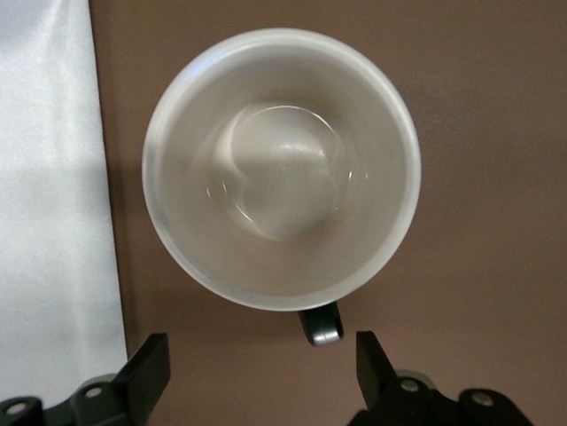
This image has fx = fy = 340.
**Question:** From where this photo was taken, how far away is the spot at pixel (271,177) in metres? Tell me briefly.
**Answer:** Looks like 0.19 m.

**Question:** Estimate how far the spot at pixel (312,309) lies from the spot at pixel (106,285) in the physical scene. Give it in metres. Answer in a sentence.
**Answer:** It's about 0.13 m.

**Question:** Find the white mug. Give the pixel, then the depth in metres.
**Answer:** (281,169), 0.19 m

